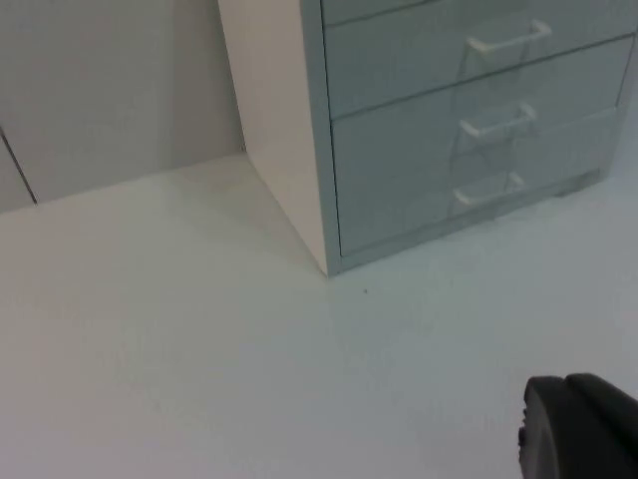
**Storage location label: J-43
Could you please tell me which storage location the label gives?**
The label gives the storage location as J-43.

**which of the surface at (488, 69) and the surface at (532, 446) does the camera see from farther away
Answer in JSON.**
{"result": "surface at (488, 69)"}

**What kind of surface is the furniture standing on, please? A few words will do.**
A smooth, pale floor

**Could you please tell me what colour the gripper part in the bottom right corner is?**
The gripper part in the bottom right corner is black.

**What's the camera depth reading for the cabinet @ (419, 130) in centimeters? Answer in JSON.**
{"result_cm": 52.9}

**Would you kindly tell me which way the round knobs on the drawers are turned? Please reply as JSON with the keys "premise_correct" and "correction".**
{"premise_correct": false, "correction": "The drawers do not have round knobs; they have bar-shaped pull handles."}

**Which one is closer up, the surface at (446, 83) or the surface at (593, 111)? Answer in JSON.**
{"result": "surface at (446, 83)"}

